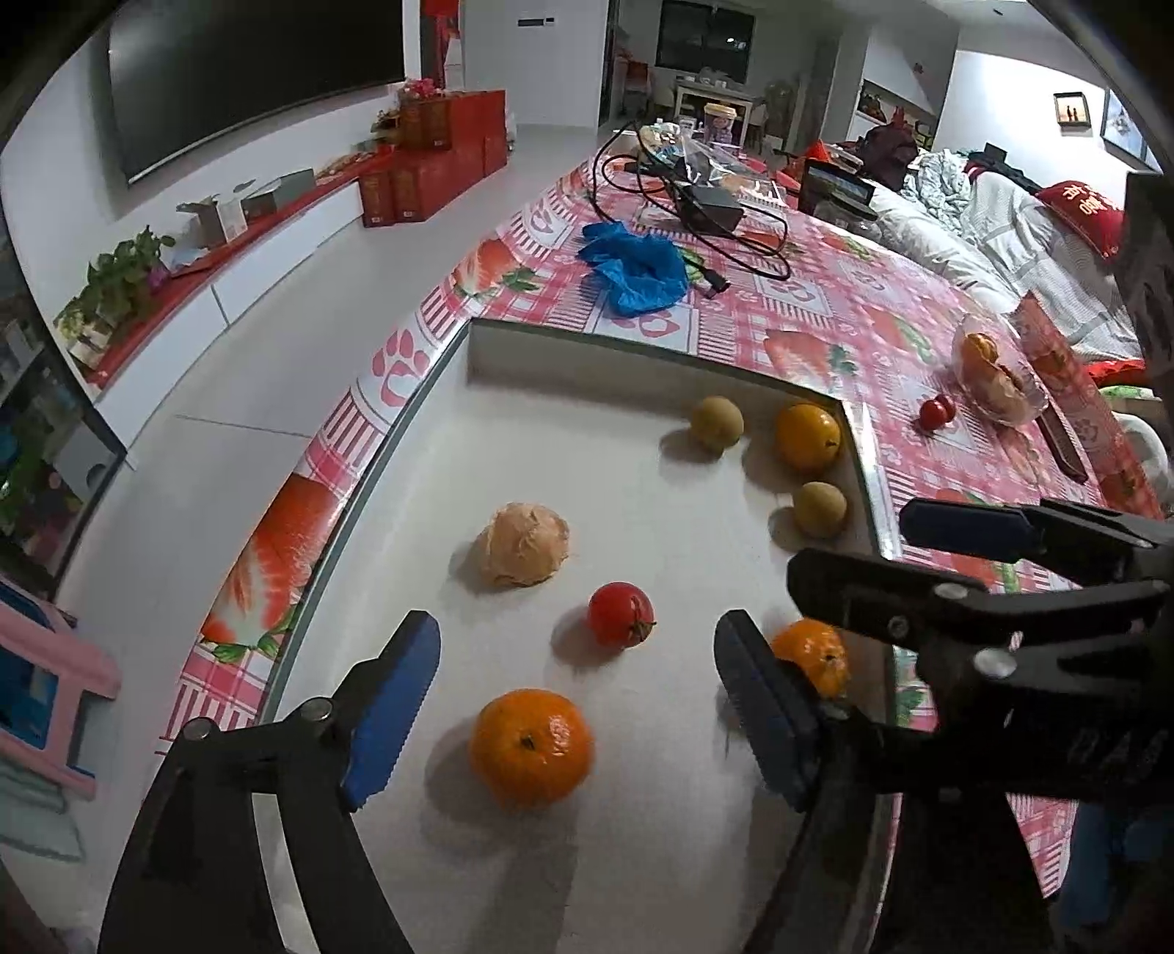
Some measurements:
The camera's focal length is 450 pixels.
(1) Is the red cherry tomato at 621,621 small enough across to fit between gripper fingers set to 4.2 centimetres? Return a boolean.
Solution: true
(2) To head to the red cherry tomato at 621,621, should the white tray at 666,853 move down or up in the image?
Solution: up
